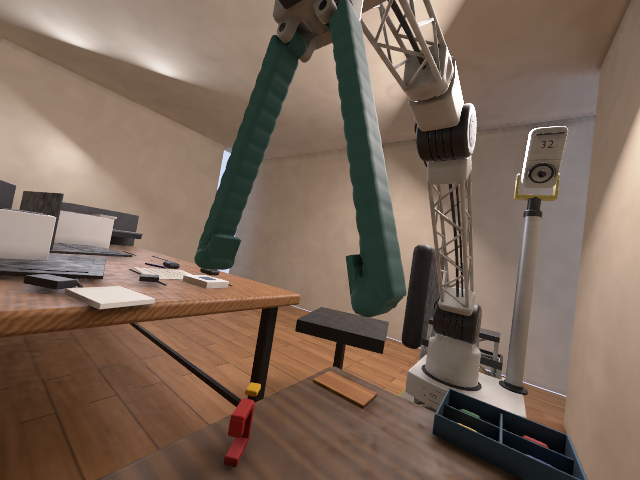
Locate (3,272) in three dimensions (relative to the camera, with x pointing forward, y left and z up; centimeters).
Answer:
(72.9, 89.3, -9.2)

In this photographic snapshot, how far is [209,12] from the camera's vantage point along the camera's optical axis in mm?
2028

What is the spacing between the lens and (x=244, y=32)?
2170mm

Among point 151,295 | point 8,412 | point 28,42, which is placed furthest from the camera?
point 28,42

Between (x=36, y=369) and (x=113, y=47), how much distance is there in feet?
9.664

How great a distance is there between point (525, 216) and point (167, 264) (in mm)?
1699

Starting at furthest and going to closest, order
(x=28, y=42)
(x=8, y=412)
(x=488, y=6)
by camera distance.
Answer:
(x=28, y=42)
(x=488, y=6)
(x=8, y=412)

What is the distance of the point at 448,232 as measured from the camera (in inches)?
123.19

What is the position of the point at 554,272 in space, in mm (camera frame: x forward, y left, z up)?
(2532, -2297, -318)

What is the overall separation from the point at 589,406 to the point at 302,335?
2257mm

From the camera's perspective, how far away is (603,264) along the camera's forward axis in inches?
57.08

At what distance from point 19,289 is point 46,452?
2.843 feet

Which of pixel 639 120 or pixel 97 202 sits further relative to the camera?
pixel 97 202

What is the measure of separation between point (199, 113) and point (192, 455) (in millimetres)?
4370

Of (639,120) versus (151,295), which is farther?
(639,120)

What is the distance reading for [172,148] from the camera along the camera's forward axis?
4170 millimetres

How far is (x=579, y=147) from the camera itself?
100.22 inches

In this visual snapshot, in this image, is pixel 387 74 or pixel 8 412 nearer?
pixel 8 412

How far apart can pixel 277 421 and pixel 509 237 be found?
324.0 centimetres

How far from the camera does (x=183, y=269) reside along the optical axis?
4.804 ft

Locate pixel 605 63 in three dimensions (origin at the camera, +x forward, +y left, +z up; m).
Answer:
(1.871, -2.067, 1.278)

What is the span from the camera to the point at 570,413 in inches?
67.95

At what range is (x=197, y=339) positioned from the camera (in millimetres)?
2360
